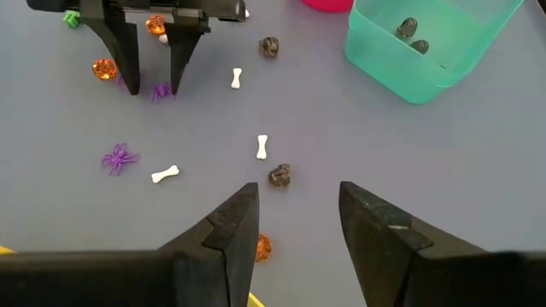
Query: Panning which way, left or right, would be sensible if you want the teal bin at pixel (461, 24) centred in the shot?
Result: right
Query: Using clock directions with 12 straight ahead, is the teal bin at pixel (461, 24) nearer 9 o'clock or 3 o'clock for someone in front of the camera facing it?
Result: 9 o'clock
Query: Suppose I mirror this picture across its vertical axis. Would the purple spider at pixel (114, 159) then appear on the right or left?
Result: right
